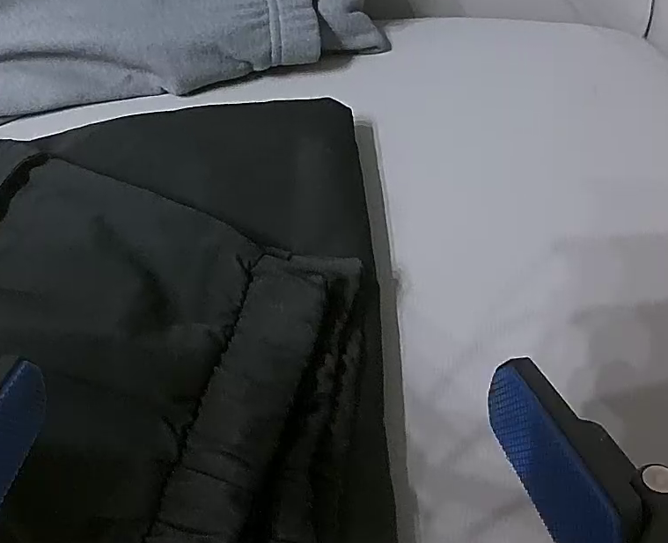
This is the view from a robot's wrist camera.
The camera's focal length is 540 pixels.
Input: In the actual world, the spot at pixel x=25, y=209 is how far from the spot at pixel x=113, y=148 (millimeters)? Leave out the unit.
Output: 65
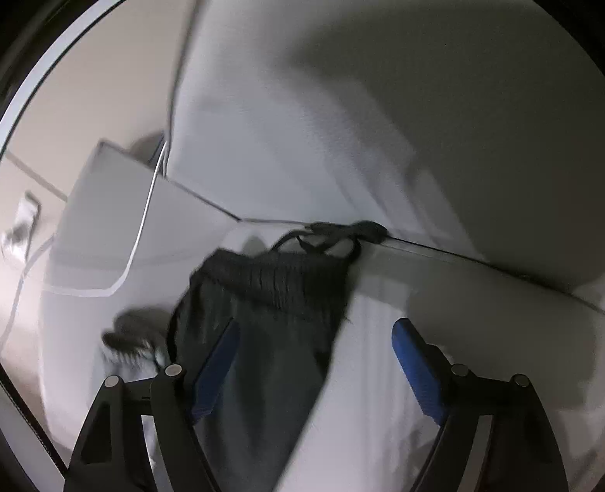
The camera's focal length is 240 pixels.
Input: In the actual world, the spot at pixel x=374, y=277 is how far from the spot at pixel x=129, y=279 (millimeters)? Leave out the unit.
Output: 482
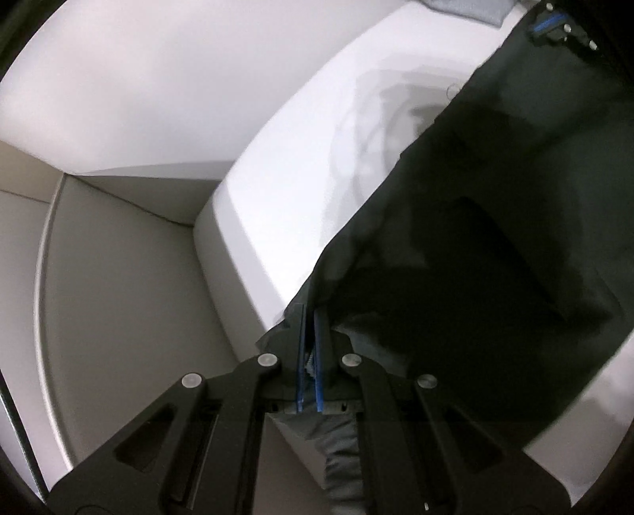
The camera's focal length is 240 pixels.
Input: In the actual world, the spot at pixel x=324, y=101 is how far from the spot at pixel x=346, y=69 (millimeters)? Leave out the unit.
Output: 63
